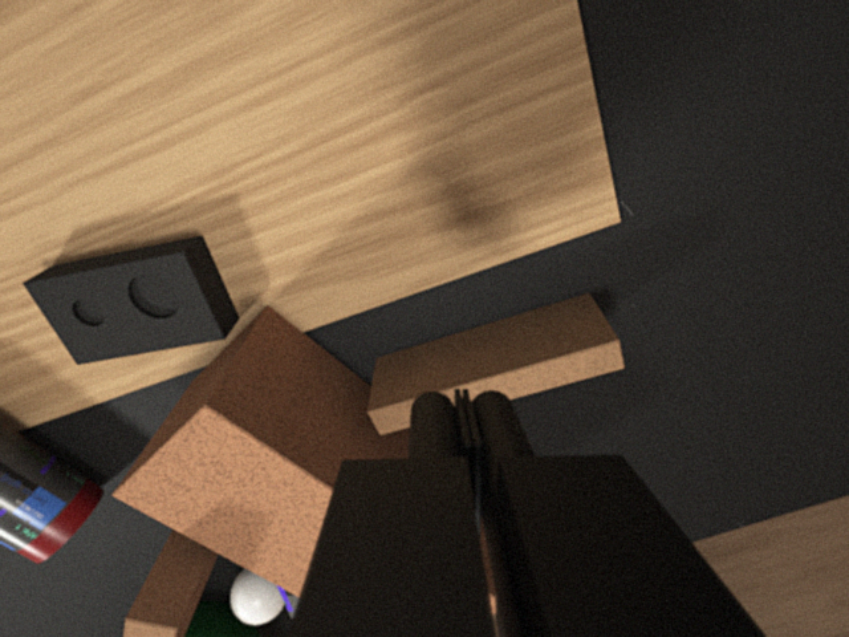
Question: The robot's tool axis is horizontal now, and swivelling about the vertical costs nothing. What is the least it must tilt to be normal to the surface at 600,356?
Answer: 90°

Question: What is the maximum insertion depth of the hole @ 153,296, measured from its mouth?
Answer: 4 millimeters

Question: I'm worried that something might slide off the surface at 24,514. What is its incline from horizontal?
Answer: 42°

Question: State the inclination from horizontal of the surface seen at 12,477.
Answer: 69°

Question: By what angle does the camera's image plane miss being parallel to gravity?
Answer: 61°

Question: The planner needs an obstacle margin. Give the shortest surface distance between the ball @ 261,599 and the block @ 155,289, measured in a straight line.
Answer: 205 millimeters

